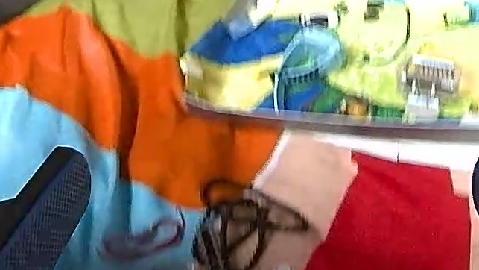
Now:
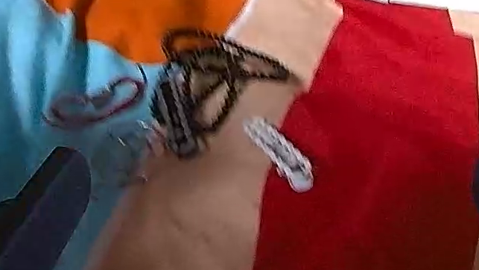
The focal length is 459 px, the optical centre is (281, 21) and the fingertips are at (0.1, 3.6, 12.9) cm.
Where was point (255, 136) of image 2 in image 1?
out of view
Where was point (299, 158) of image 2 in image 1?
out of view
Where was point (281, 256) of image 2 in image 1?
out of view
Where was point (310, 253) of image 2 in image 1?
out of view
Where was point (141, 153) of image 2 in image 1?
out of view
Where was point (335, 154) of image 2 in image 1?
out of view
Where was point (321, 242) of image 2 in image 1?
out of view
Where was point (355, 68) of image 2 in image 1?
[366, 222]
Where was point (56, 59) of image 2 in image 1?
[102, 195]
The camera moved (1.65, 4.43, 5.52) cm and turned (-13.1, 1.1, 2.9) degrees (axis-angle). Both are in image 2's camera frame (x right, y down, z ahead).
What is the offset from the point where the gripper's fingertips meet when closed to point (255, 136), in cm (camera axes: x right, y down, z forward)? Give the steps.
Same point in image 1: out of view, so can't triangulate
Depth by eye ≈ 25.1 cm
Right of the camera = (x - centre x) · depth / focal length = (255 - 281) · 25.1 / 459 = -1.4 cm
Down from the camera = (y - centre y) · depth / focal length = (136 - 21) · 25.1 / 459 = 6.3 cm
From the fingertips = (right, down, depth) - fingertips = (-1.4, 6.3, 25.1) - (0.1, 3.6, 12.9) = (-1.5, 2.7, 12.2) cm
If I closed now, would that point be between the fingertips? no
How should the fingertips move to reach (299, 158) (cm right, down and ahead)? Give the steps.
Same point in image 1: out of view, so can't triangulate
Depth by eye ≈ 22.8 cm
Right of the camera ≈ 0.9 cm
Down from the camera ≈ 7.0 cm
From the fingertips = (right, down, depth) - fingertips = (0.9, 7.0, 22.8) - (0.1, 3.6, 12.9) = (0.8, 3.4, 9.9) cm
If I closed now, would that point be between the fingertips? no
